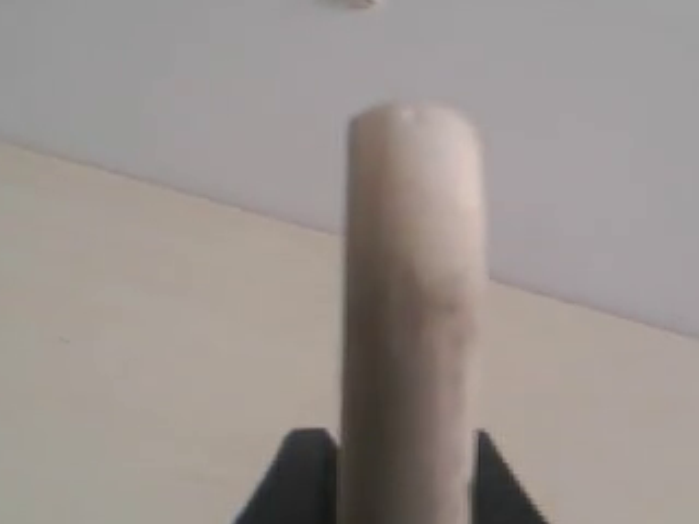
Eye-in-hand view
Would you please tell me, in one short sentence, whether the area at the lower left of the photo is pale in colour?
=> Yes, the area at the lower left is a pale beige.
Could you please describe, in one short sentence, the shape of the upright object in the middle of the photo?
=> It is a long cylinder with a slightly rounded top.
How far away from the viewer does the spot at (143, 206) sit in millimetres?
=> 532
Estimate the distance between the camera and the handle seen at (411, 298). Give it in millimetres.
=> 80
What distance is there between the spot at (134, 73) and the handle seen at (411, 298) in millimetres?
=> 474
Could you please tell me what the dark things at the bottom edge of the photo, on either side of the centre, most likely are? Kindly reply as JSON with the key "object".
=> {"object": "gripper fingers"}
